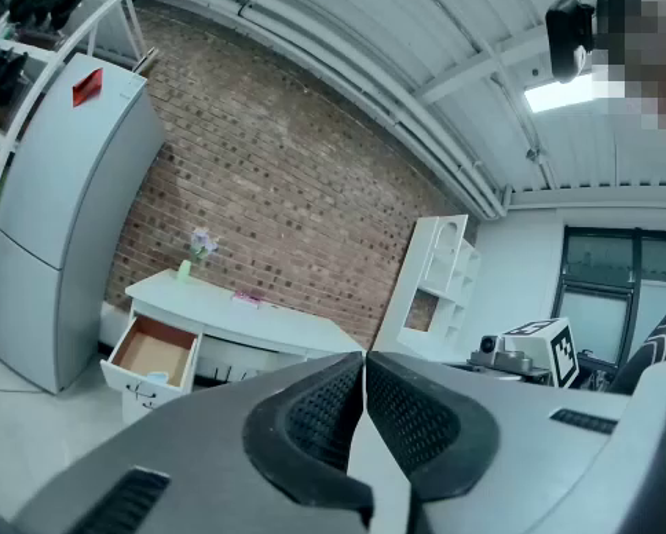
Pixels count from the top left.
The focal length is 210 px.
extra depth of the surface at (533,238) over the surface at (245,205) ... 48 cm.
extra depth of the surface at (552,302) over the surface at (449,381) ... 151 cm.
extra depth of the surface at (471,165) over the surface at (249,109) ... 41 cm.
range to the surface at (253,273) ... 153 cm.
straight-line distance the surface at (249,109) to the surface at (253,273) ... 126 cm.
